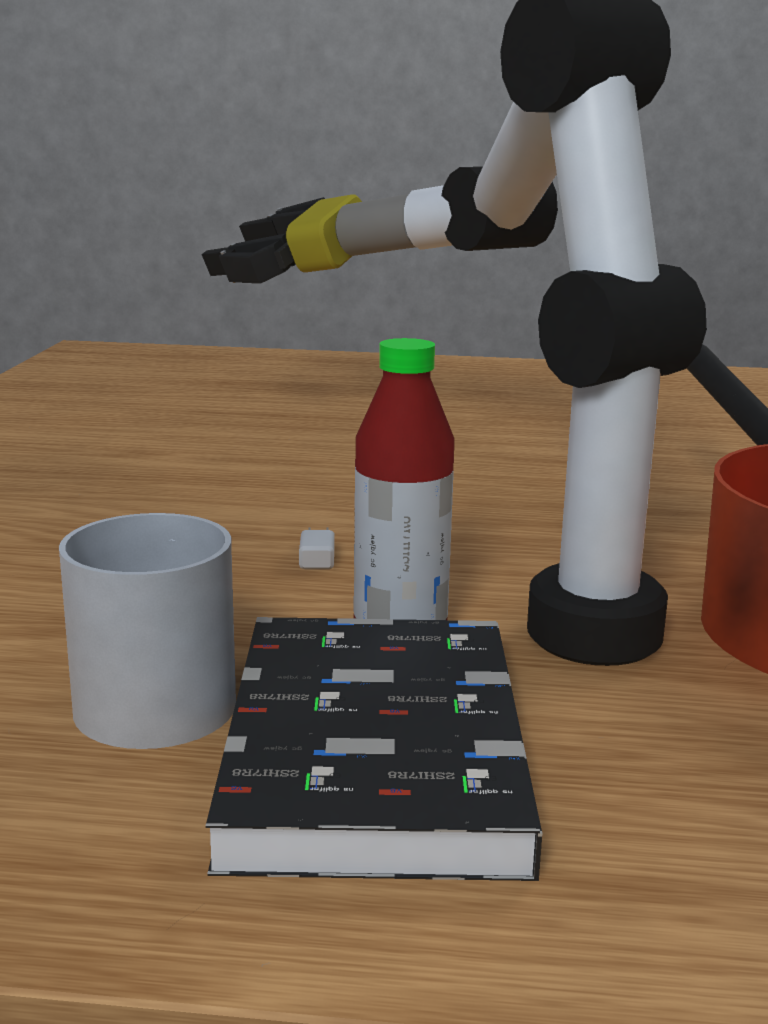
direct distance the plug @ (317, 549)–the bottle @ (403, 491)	0.159 m
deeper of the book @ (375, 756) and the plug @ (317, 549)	the plug
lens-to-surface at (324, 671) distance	0.591 m
